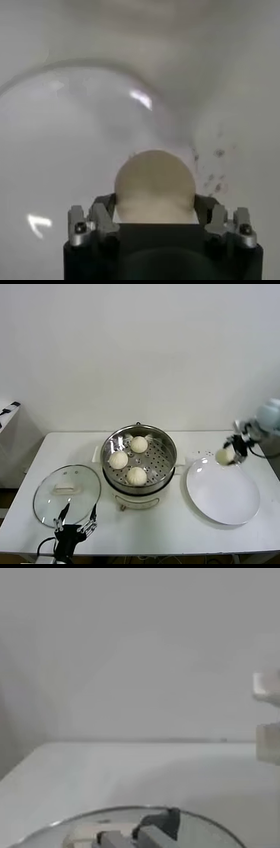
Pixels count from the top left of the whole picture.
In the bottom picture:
Input: depth of the spot at (233,576)
a. 326 mm b. 167 mm c. 86 mm d. 634 mm
Output: d.
Input: How far does the spot at (176,793) lie from the point of view of this shot?
a. 188 mm b. 568 mm c. 108 mm d. 327 mm
Output: b.
Input: Determine the distance from the spot at (239,758) to the spot at (176,793).
a. 1082 mm b. 285 mm c. 555 mm d. 146 mm
Output: d.
